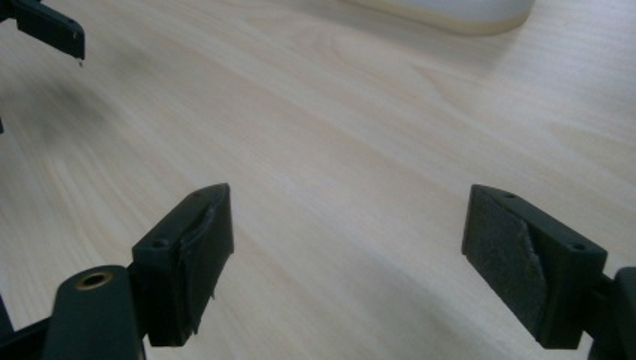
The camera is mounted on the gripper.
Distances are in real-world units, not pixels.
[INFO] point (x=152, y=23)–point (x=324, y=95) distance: 214 mm
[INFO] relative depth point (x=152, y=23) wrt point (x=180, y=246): 245 mm
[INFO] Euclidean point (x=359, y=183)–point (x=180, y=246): 116 mm
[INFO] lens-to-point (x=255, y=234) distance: 165 mm
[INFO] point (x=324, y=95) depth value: 214 mm
